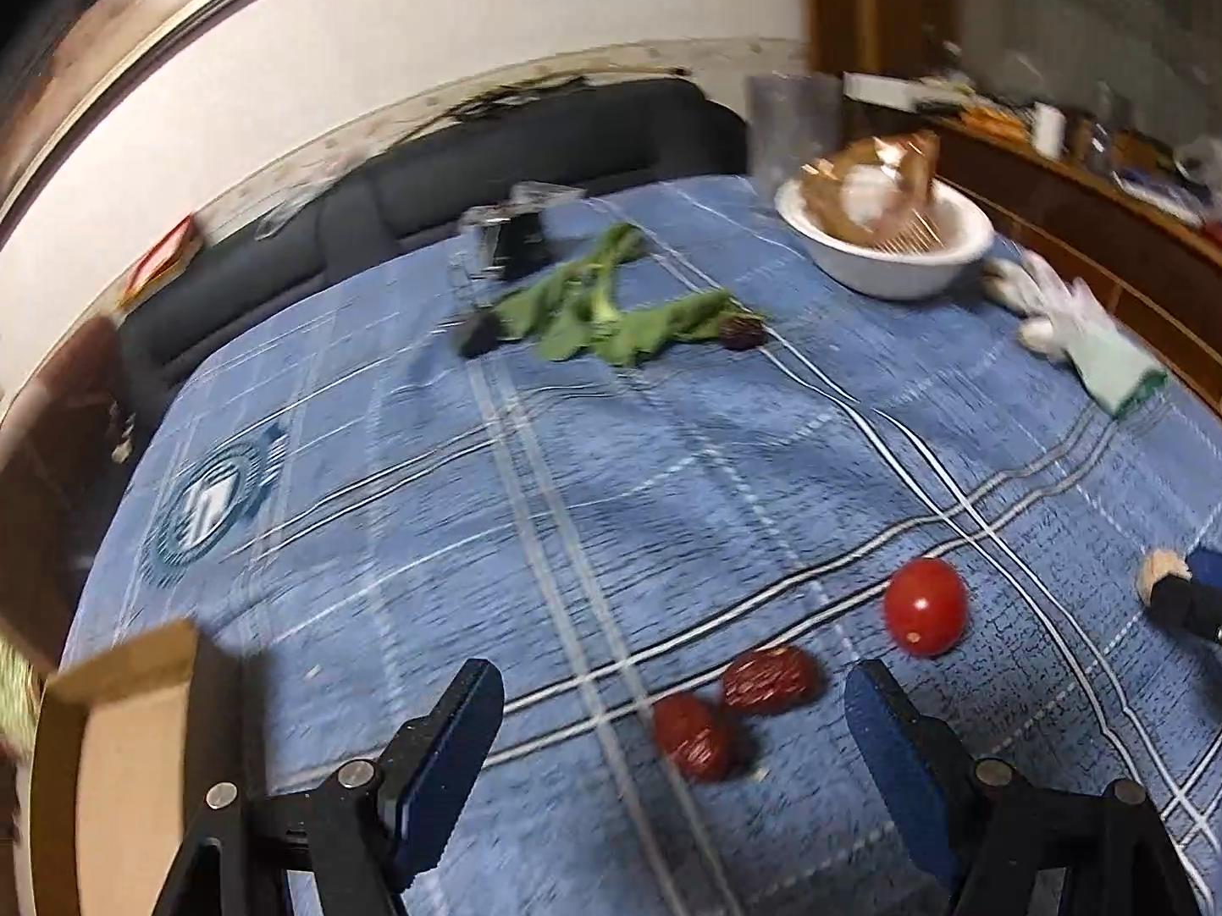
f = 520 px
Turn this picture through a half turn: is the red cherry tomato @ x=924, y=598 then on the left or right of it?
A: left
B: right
A

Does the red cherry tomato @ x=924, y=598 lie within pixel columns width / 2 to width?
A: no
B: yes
B

